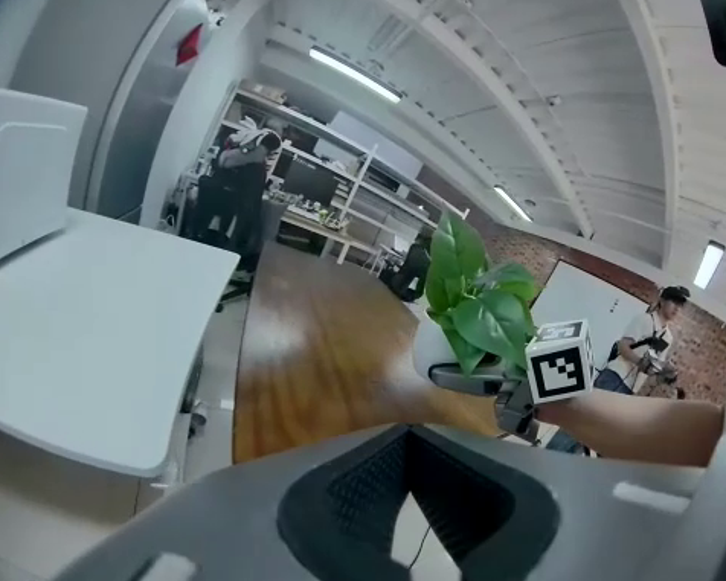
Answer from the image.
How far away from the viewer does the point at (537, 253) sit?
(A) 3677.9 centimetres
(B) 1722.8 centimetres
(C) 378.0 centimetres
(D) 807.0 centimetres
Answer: C
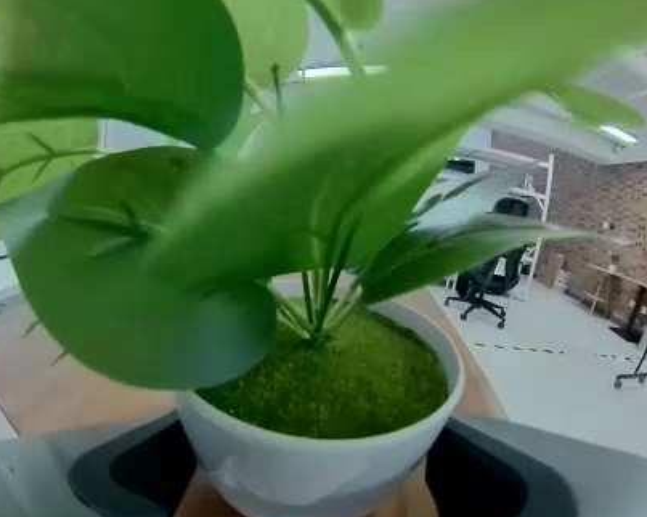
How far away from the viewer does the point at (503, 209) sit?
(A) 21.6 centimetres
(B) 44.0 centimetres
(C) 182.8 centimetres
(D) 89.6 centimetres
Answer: C
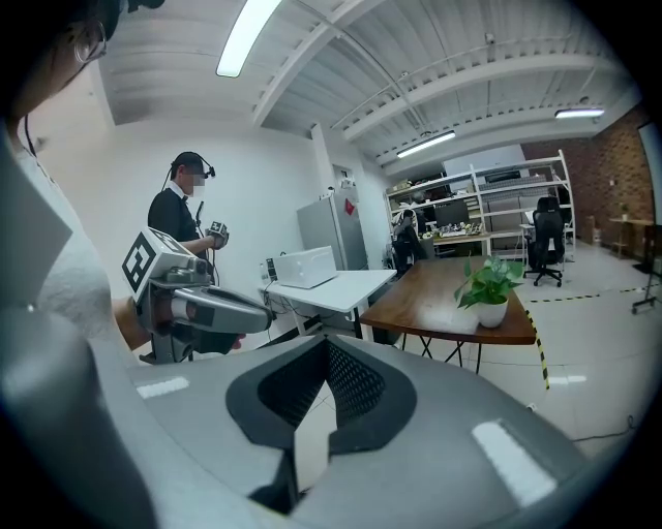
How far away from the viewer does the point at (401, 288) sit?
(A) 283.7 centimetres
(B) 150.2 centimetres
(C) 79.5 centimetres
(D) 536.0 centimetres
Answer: C
